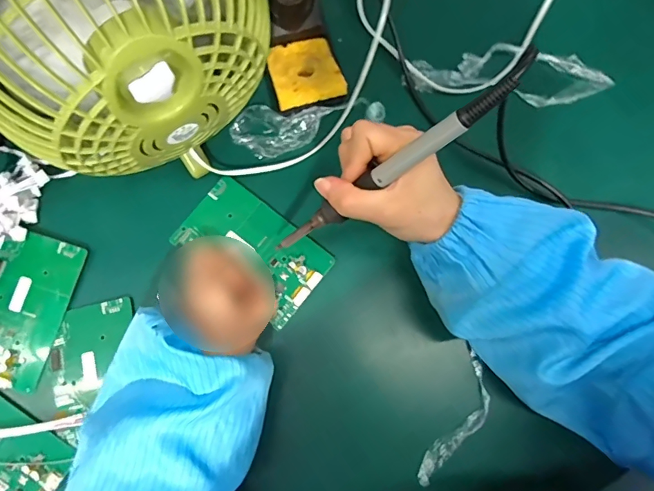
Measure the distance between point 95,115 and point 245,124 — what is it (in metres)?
0.19

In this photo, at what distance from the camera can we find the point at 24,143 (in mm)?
269

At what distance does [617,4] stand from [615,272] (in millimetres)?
354

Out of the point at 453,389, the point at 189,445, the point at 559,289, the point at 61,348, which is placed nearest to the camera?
the point at 189,445

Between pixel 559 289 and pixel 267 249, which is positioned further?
pixel 267 249

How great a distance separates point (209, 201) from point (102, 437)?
213 millimetres

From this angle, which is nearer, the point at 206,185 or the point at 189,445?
the point at 189,445

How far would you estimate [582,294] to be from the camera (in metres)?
0.31

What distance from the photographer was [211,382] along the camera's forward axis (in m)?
0.29

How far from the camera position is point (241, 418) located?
0.30m

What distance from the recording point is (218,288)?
13.38 inches

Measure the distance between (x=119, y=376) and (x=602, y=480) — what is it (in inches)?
15.78

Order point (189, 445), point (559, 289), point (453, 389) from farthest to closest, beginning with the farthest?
point (453, 389) > point (559, 289) > point (189, 445)

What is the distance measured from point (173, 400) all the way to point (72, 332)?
146 millimetres

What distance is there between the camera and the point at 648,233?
16.97 inches

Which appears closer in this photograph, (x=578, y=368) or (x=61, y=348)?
(x=578, y=368)

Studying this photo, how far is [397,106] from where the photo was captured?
0.44 m

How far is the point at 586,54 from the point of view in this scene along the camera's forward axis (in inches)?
22.33

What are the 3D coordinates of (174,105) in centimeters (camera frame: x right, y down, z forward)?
(-9.4, -8.6, 26.3)

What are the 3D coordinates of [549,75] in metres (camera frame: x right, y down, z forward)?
(0.223, -0.172, 0.467)

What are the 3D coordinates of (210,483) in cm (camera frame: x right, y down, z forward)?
(-7.7, 15.6, 27.7)

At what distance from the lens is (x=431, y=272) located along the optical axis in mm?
344

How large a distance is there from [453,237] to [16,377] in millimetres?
377
